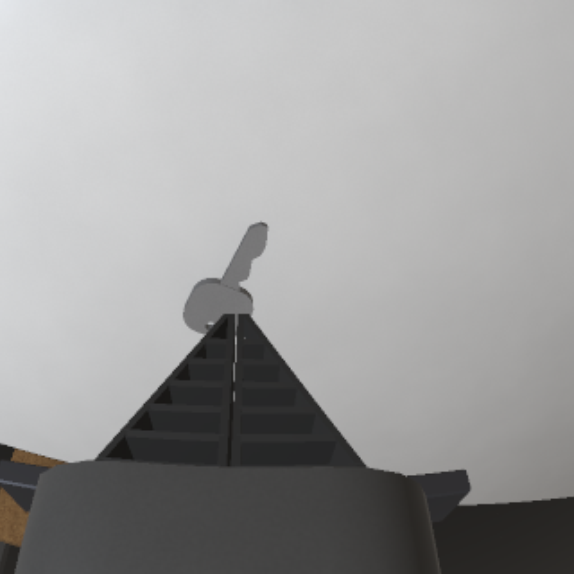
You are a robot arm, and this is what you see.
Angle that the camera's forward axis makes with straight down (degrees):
34
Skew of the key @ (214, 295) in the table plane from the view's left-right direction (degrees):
62
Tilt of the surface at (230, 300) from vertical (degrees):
89
